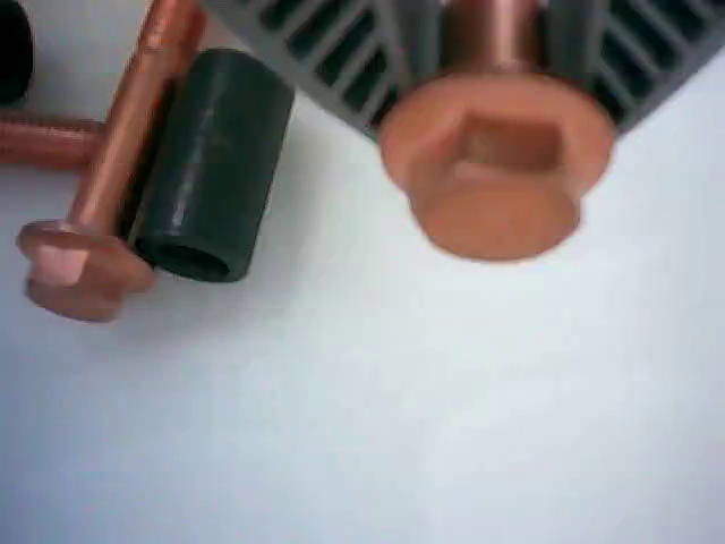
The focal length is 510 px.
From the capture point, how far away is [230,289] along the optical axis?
0.193 metres

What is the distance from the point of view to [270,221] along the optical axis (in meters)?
0.184

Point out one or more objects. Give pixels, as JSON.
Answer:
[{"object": "copper bolt", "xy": [499, 170]}]
